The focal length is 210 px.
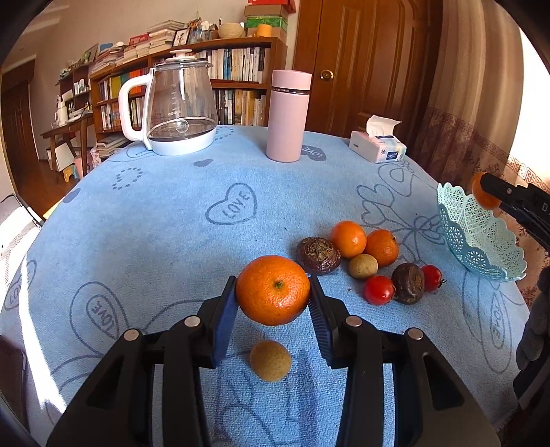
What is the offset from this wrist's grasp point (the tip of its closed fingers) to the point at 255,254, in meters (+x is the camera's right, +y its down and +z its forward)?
(-0.017, -0.008, 0.068)

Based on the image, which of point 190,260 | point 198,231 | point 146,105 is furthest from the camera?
point 146,105

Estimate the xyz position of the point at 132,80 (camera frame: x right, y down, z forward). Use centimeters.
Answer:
(-25.6, -26.6, 25.0)

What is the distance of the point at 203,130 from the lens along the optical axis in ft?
1.164

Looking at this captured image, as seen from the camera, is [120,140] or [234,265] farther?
[120,140]

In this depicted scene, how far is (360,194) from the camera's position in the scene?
30.3 cm

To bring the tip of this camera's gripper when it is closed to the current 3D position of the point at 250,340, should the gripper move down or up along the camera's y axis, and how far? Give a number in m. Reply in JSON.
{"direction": "down", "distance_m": 0.047}

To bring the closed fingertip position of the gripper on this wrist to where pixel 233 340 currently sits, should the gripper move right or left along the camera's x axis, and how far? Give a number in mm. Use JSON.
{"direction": "left", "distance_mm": 28}

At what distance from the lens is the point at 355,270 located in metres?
0.180

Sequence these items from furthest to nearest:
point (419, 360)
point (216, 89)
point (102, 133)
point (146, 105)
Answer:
point (102, 133) > point (216, 89) > point (146, 105) > point (419, 360)

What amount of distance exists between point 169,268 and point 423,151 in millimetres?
1151

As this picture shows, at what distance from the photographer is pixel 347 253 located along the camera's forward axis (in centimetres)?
19.2

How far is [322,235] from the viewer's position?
0.229 m

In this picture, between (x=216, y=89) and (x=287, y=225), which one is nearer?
(x=287, y=225)

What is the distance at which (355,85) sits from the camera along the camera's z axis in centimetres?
94.1

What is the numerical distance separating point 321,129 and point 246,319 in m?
1.252

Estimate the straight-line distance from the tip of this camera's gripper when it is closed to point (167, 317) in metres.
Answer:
0.089

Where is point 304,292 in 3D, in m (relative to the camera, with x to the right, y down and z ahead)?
(0.016, 0.033, 0.103)

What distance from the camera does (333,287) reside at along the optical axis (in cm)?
17.9

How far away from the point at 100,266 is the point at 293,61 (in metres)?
1.297

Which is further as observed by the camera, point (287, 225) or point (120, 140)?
point (120, 140)

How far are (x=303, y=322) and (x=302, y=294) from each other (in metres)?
0.064

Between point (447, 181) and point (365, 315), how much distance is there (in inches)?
36.76

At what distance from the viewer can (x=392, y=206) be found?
290mm

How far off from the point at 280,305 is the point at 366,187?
28.8 cm

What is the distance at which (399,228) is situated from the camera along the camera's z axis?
251 millimetres

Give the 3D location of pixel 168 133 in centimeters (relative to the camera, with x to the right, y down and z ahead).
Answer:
(-19.1, -16.9, 32.5)
